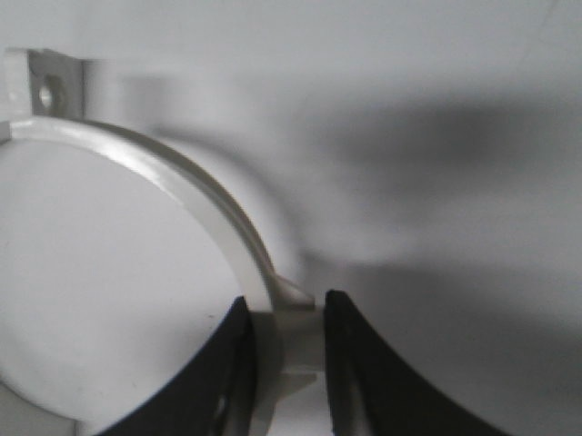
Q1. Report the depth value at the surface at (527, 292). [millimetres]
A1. 142 millimetres.

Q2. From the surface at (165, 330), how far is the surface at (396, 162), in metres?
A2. 0.098 metres.

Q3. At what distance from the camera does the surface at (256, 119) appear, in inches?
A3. 5.8 inches.

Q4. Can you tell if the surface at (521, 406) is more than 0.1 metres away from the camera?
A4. Yes.

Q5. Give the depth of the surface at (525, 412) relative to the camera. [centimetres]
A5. 14.6 centimetres.

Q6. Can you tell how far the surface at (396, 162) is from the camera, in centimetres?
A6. 14.3 centimetres.

